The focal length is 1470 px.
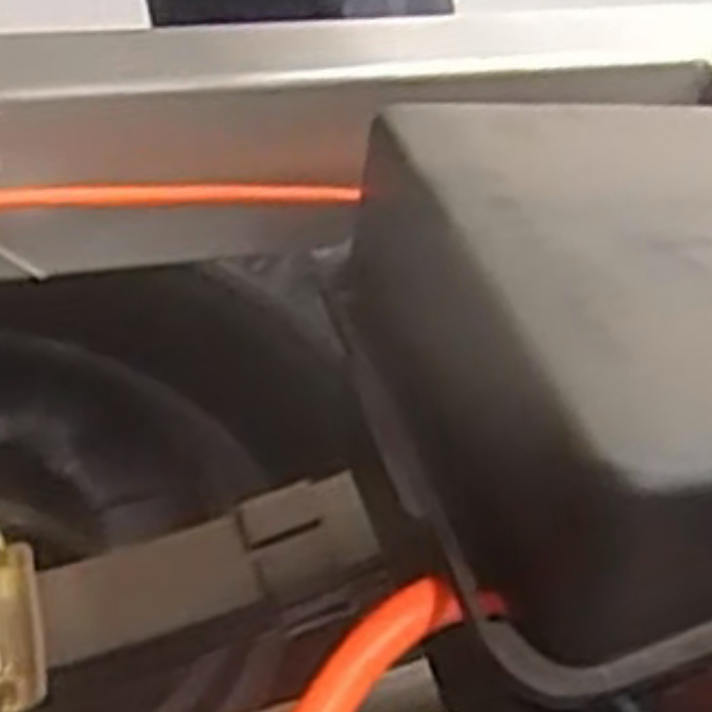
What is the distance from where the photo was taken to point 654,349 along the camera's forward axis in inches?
11.91

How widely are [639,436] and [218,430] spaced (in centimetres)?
36.2

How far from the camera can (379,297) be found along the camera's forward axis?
13.92 inches

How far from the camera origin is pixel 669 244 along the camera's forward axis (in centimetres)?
34.7

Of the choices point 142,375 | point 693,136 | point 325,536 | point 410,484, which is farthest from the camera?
point 142,375

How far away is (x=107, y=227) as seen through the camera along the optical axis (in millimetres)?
442

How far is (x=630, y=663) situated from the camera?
11.07 inches

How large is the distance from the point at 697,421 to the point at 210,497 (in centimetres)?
41.0

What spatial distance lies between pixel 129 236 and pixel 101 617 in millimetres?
157

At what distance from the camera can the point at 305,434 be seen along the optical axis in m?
0.625

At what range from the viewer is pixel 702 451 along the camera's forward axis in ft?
0.899

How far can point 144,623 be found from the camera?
531 mm

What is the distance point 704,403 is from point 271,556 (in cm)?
27.2

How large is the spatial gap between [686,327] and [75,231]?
20.0 cm

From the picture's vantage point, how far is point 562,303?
0.312 m

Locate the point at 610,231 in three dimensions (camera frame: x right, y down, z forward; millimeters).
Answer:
(61, -30, 347)

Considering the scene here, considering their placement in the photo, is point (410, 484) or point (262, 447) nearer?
point (410, 484)

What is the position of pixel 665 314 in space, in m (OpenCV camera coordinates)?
(0.068, -0.009, 0.318)

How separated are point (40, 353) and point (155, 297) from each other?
5.2 cm

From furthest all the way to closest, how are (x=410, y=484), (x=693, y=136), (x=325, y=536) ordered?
1. (x=325, y=536)
2. (x=693, y=136)
3. (x=410, y=484)

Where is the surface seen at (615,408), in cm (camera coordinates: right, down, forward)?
(5.0, 1.0, 28.2)

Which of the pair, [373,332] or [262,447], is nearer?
[373,332]
